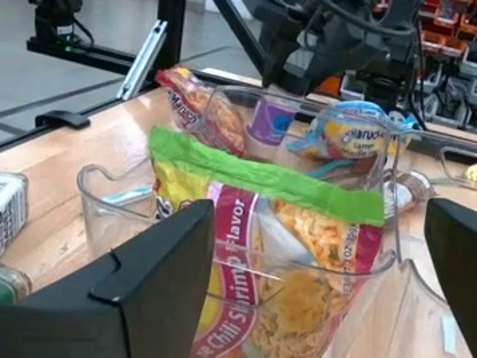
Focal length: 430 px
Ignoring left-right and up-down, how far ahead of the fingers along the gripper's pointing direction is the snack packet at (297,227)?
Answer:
7.3 centimetres
